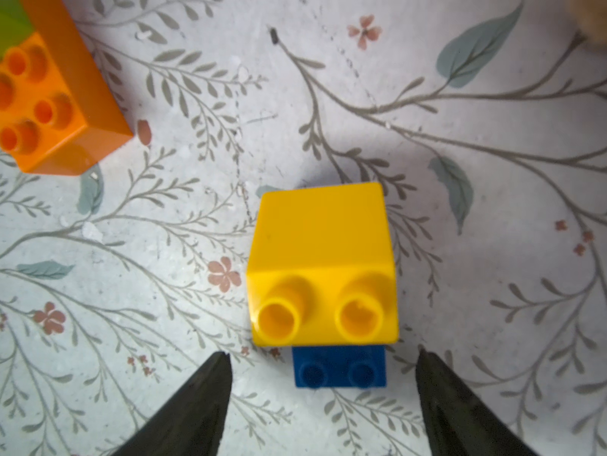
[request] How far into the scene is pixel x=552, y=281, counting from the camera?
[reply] 0.087 m
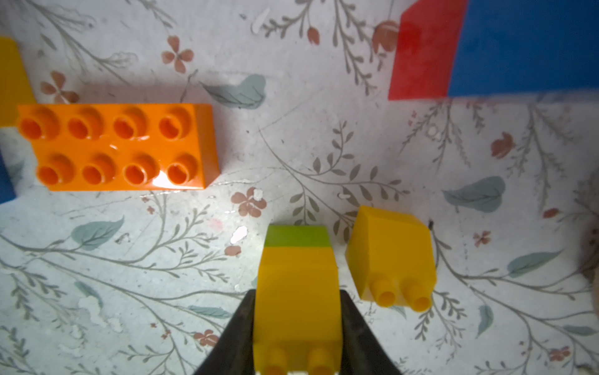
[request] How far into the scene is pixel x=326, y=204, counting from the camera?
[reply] 0.111 m
